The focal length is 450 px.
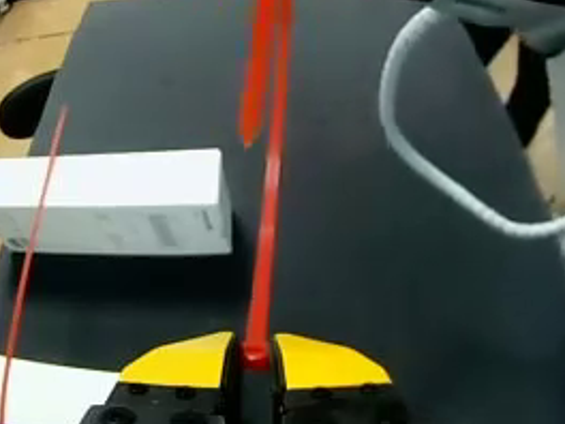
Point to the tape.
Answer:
(260, 56)

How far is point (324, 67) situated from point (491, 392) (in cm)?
49.5

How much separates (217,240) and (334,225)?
0.444ft

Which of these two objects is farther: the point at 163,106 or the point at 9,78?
the point at 9,78

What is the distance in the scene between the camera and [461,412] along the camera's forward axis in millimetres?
402

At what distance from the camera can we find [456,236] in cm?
50.1

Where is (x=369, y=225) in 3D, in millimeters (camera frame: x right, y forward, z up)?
(99, 513, -17)

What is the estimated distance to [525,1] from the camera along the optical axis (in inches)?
4.77

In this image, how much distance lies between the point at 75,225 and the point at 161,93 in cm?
27.1

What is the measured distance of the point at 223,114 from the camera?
1.974 ft

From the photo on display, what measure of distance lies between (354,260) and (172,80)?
0.375m

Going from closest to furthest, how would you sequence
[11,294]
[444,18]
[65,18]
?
[11,294] → [444,18] → [65,18]

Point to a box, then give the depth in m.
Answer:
[99,206], 0.402 m

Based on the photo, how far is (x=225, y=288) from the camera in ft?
1.565

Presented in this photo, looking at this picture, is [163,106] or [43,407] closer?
[43,407]

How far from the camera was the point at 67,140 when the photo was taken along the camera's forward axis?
584 millimetres

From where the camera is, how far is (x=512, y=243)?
0.494m

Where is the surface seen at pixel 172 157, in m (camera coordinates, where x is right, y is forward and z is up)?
(-0.107, 0.429, 0.052)

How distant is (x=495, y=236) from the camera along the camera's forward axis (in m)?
0.500
